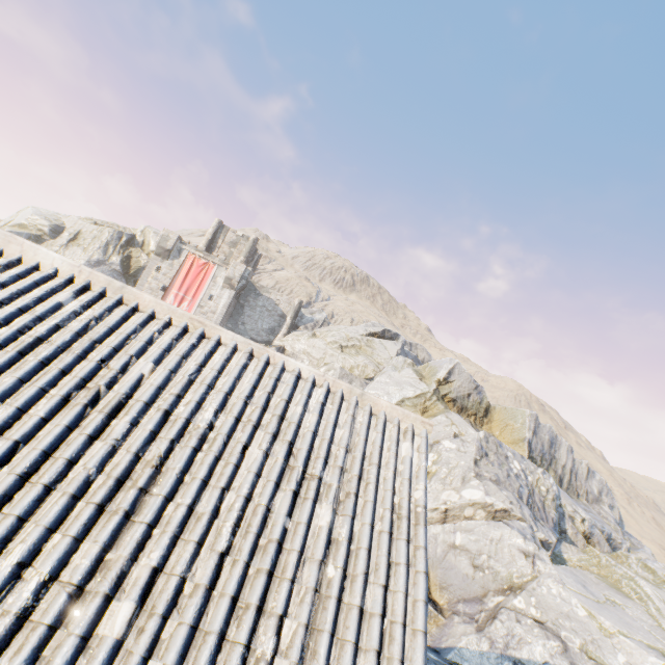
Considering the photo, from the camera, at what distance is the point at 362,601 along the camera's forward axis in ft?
8.36

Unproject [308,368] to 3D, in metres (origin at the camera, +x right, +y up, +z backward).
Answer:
(-0.28, -0.41, -3.84)

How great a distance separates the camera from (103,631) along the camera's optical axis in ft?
6.57

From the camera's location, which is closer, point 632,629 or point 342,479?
point 342,479

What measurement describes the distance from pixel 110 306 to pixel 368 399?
2972 millimetres

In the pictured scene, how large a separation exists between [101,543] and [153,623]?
1.99 ft

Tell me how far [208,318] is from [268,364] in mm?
32764

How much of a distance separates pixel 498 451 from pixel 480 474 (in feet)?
10.3

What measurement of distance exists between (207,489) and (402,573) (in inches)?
69.3

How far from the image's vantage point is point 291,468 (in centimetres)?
306

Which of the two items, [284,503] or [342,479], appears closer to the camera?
[284,503]

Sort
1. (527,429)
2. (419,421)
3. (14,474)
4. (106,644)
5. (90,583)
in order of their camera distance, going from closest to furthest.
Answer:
1. (106,644)
2. (90,583)
3. (14,474)
4. (419,421)
5. (527,429)

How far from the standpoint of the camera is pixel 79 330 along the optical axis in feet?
10.4

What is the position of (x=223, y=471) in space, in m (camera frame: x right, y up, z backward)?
(-0.92, -1.17, -2.80)

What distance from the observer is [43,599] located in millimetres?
2002

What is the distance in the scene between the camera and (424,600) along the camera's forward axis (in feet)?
8.84

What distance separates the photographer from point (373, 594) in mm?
2623

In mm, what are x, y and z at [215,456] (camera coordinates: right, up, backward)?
(-998, -1060, -2838)

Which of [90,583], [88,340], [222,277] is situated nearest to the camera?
[90,583]

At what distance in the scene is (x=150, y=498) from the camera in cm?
252

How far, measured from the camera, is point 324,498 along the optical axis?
2996 mm

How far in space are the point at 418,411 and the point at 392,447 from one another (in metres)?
21.6

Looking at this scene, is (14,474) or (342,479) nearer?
(14,474)
